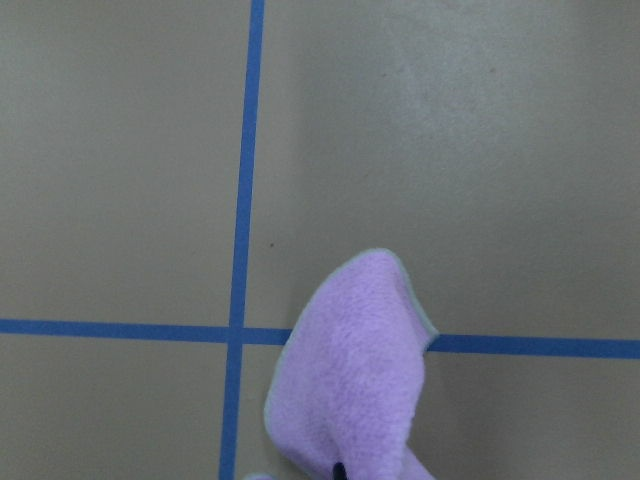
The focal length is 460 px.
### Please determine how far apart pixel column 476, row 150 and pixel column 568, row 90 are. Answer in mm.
63 millimetres

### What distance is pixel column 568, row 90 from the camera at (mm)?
272 millimetres

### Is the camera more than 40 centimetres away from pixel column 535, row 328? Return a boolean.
false

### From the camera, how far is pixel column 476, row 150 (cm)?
27.8 centimetres

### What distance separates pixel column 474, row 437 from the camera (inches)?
10.0 inches

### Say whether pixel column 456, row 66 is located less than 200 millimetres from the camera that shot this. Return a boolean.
false

